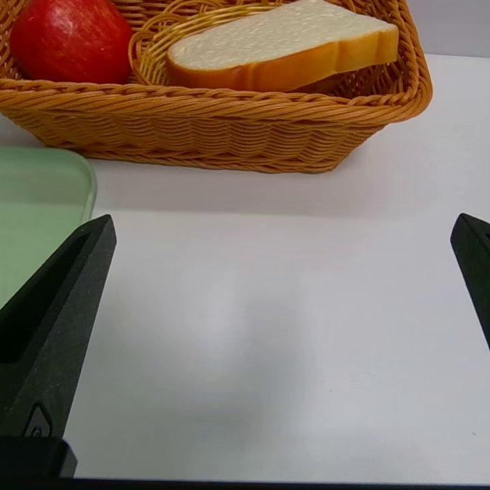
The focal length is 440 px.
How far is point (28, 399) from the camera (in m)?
0.072
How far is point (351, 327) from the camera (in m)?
0.272
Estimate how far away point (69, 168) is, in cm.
32.2
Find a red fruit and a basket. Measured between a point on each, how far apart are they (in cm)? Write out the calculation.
Red fruit: at (72, 33), depth: about 27.8 cm
Basket: at (265, 131), depth: about 28.1 cm
Difference across the image: about 13.7 cm
Depth difference = 28.1 - 27.8 = 0.3 cm
Straight-line distance = sqrt(difference across the image^2 + depth difference^2) = sqrt(13.7^2 + 0.3^2) = 13.7 cm
